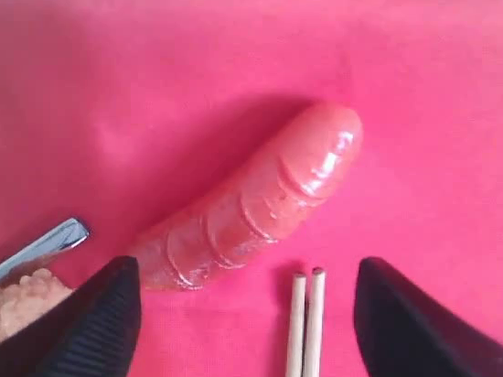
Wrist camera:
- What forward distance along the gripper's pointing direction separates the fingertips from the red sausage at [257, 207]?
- The along-axis distance from the fingertips to the red sausage at [257, 207] works out to 0.026 meters.
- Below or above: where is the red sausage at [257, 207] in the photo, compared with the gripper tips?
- The red sausage at [257, 207] appears above the gripper tips in the photo.
